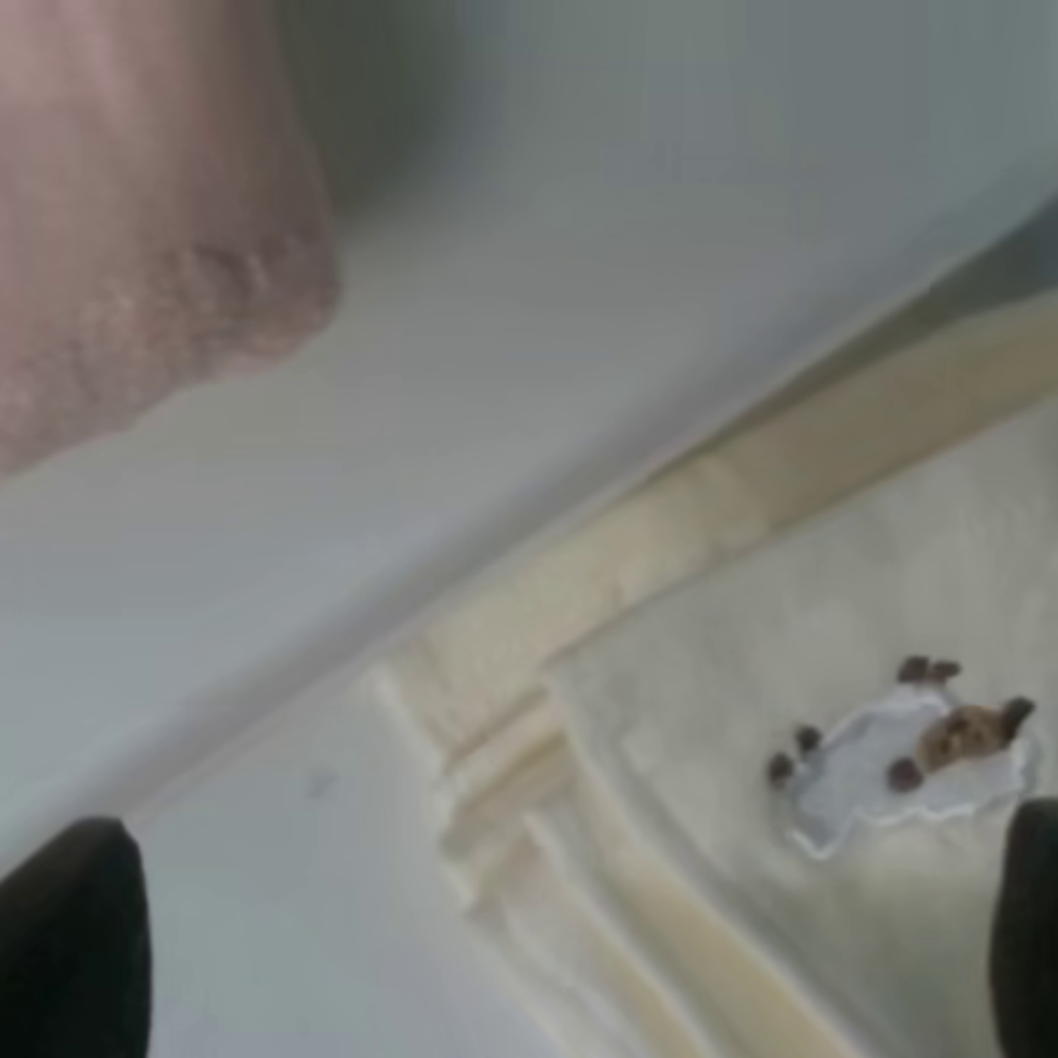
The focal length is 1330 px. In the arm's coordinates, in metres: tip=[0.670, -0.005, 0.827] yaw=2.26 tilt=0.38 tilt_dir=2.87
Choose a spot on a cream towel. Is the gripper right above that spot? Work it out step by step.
Cream towel: at (466, 693)
Going straight down, the gripper lands at: (372, 647)
Offset right in the image ≈ 0.014 m
Offset up in the image ≈ -0.008 m
Image right, in the arm's axes = (cos(yaw), sin(yaw)) = (cos(2.26), sin(2.26)) = (-0.636, 0.772)
Image up, in the arm's axes = (-sin(yaw), cos(yaw)) = (-0.772, -0.636)
Move = offset right · image right + offset up · image up = 0.014 · (-0.636, 0.772) + (-0.008) · (-0.772, -0.636) = (-0.003, 0.016) m
New position = tip + move = (0.670, -0.005) + (-0.003, 0.016) = (0.667, 0.011) m
Distance to move = √((-0.003)² + 0.016²) = 0.016 m
Lined up (within 0.02 m)? 0.016 < 0.02, so yes
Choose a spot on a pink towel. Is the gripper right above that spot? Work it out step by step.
Pink towel: at (62, 210)
Going straight down, the gripper lands at: (372, 647)
Offset right in the image ≈ -0.039 m
Offset up in the image ≈ 0.059 m
Image right, in the arm's axes = (cos(yaw), sin(yaw)) = (cos(2.26), sin(2.26)) = (-0.636, 0.772)
Image up, in the arm's axes = (-sin(yaw), cos(yaw)) = (-0.772, -0.636)
Move = offset right · image right + offset up · image up = -0.039 · (-0.636, 0.772) + 0.059 · (-0.772, -0.636) = (-0.021, -0.068) m
New position = tip + move = (0.670, -0.005) + (-0.021, -0.068) = (0.649, -0.073) m
Distance to move = √((-0.021)² + (-0.068)²) = 0.071 m
Lined up (within 0.02 m)? 0.071 ≥ 0.02, so no
